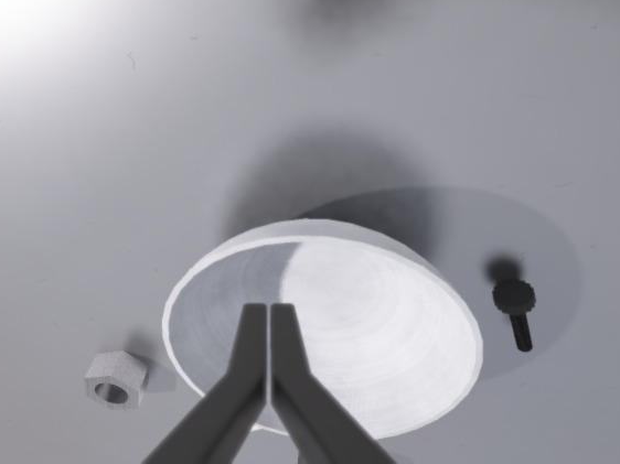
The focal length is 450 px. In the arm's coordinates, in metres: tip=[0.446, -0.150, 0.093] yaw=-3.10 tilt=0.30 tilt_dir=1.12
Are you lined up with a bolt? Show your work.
Bolt: pixel (516, 304)
Going straight down, the gripper lands at: (306, 117)
Offset right in the picture: about 0.109 m
Offset up in the picture: about -0.085 m
Picture right, in the arm's axes = (cos(yaw), sin(yaw)) = (cos(-3.10), sin(-3.10)) = (-0.999, -0.042)
Picture up, in the arm's axes = (-sin(yaw), cos(yaw)) = (0.042, -0.999)
Move = offset right * picture right + offset up * picture up = 0.109 * (-0.999, -0.042) + (-0.085) * (0.042, -0.999) = (-0.112, 0.080) m
New position = tip + move = (0.446, -0.150) + (-0.112, 0.080) = (0.334, -0.070) m
Length of the move = sqrt((-0.112)^2 + 0.080^2) = 0.138 m
Lined up (within 0.02 m)? 0.138 >= 0.02, so no
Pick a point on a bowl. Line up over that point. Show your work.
Bowl: pixel (344, 319)
Going straight down, the gripper lands at: (306, 117)
Offset right in the picture: about 0.029 m
Offset up in the picture: about -0.124 m
Picture right, in the arm's axes = (cos(yaw), sin(yaw)) = (cos(-3.10), sin(-3.10)) = (-0.999, -0.042)
Picture up, in the arm's axes = (-sin(yaw), cos(yaw)) = (0.042, -0.999)
Move = offset right * picture right + offset up * picture up = 0.029 * (-0.999, -0.042) + (-0.124) * (0.042, -0.999) = (-0.034, 0.123) m
New position = tip + move = (0.446, -0.150) + (-0.034, 0.123) = (0.412, -0.027) m
Length of the move = sqrt((-0.034)^2 + 0.123^2) = 0.128 m
Lined up before the move (within 0.02 m)? 0.128 >= 0.02, so no
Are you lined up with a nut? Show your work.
Nut: pixel (120, 375)
Going straight down, the gripper lands at: (306, 117)
Offset right in the picture: about -0.116 m
Offset up in the picture: about -0.190 m
Picture right, in the arm's axes = (cos(yaw), sin(yaw)) = (cos(-3.10), sin(-3.10)) = (-0.999, -0.042)
Picture up, in the arm's axes = (-sin(yaw), cos(yaw)) = (0.042, -0.999)
Move = offset right * picture right + offset up * picture up = -0.116 * (-0.999, -0.042) + (-0.190) * (0.042, -0.999) = (0.108, 0.195) m
New position = tip + move = (0.446, -0.150) + (0.108, 0.195) = (0.554, 0.045) m
Length of the move = sqrt(0.108^2 + 0.195^2) = 0.223 m
Lined up (within 0.02 m)? 0.223 >= 0.02, so no
